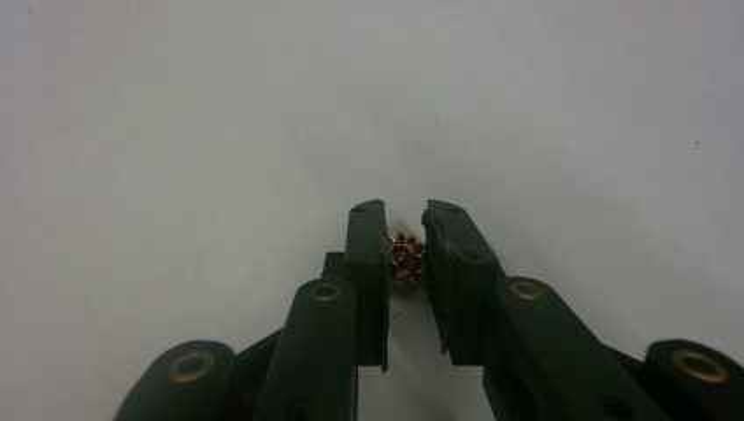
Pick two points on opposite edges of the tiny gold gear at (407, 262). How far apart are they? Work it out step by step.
True size ≈ 1.2 cm
Edge pixels: (407, 237), (407, 285)
Size in the image = 285 − 237 = 48 px
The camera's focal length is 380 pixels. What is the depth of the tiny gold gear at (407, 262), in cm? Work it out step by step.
Depth = focal length × true size ÷ size in the image = 380 × 1.2 ÷ 48 = 9.5 cm
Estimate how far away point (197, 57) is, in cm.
14.8
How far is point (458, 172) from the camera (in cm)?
12.6
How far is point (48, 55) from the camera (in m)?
0.150
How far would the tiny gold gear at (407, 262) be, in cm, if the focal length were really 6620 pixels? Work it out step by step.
Depth = focal length × true size ÷ size in the image = 6620 × 1.2 ÷ 48 = 165.5 cm
